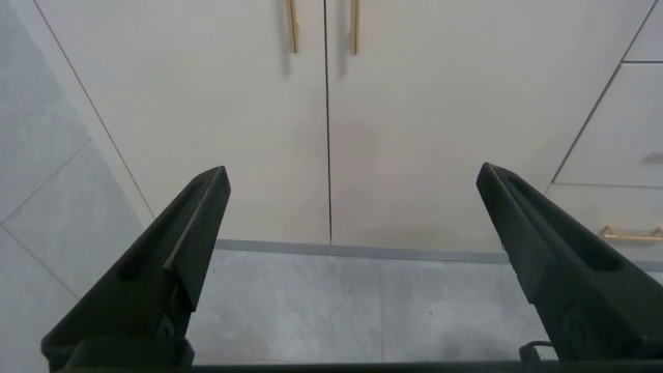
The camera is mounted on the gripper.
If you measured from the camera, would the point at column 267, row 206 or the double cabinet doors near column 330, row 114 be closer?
Pretty sure it's the double cabinet doors near column 330, row 114.
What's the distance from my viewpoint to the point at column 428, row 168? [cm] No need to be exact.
Depth: 61 centimeters.
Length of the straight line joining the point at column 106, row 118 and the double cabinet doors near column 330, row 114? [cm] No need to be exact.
Close to 39 centimeters.
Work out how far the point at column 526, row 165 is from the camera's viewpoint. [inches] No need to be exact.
Its depth is about 23 inches.
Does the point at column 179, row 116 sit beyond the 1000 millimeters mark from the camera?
No
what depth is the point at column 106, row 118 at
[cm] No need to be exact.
Maybe 57 centimeters.
